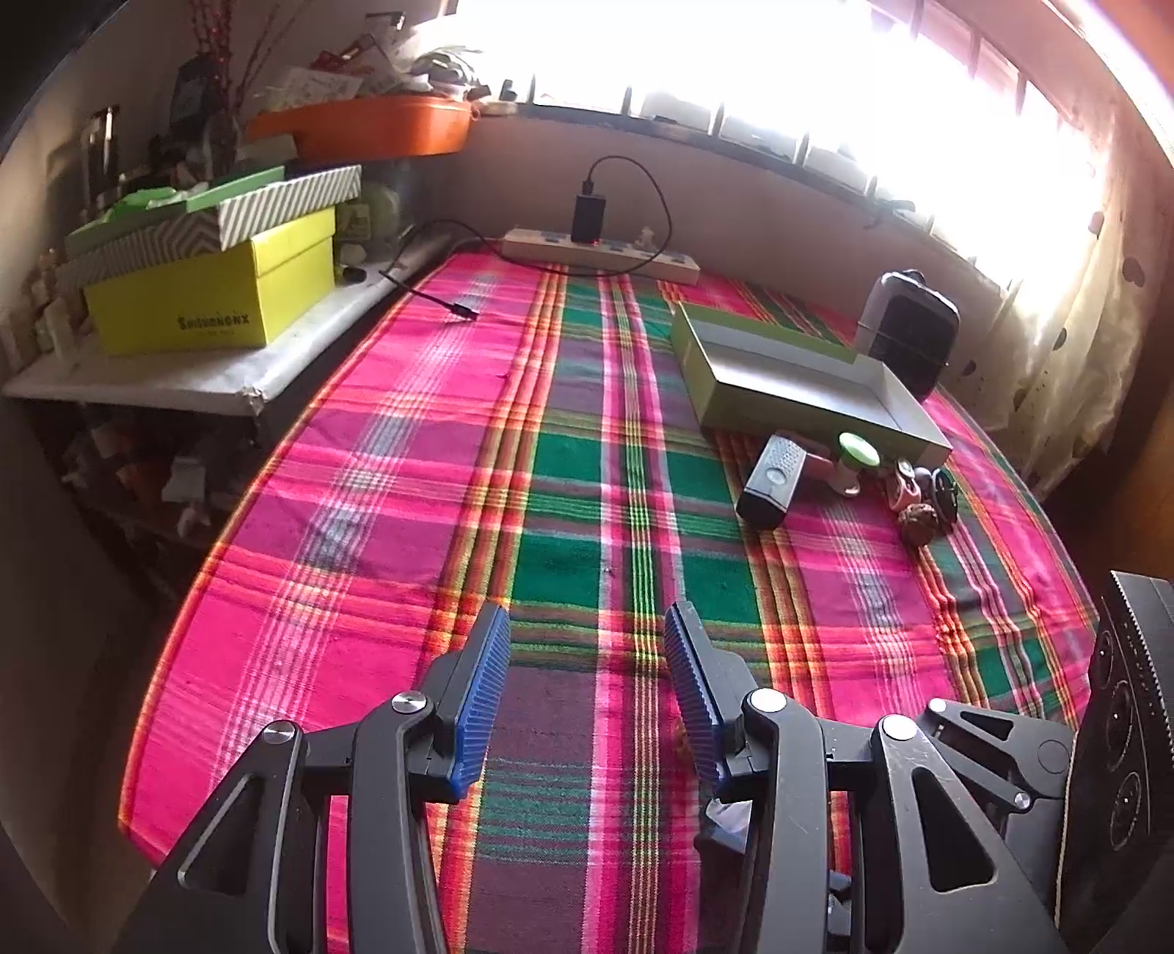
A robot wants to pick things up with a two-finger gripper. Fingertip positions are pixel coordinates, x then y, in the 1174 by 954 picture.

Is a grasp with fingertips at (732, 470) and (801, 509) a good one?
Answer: Yes

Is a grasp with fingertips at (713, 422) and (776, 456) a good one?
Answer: No

